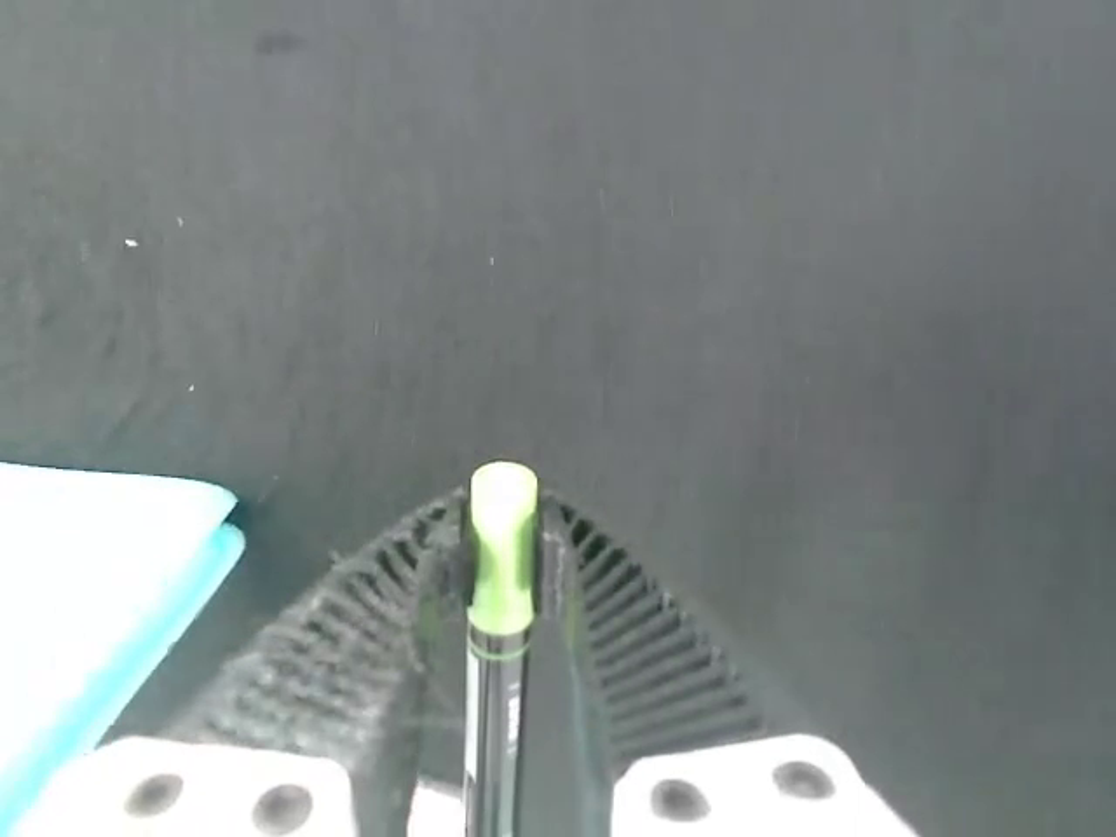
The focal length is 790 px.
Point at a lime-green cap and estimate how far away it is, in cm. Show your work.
Position in the image: (503, 513)
Edges: (503, 462), (503, 637)
Apparent size = 637 - 462 = 175 px
True size ≈ 2.9 cm
Distance = focal length × true size / apparent size = 790 × 2.9 / 175 = 13.1 cm
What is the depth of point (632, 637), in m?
0.10
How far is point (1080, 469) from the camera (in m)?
0.28
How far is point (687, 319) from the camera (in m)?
0.29
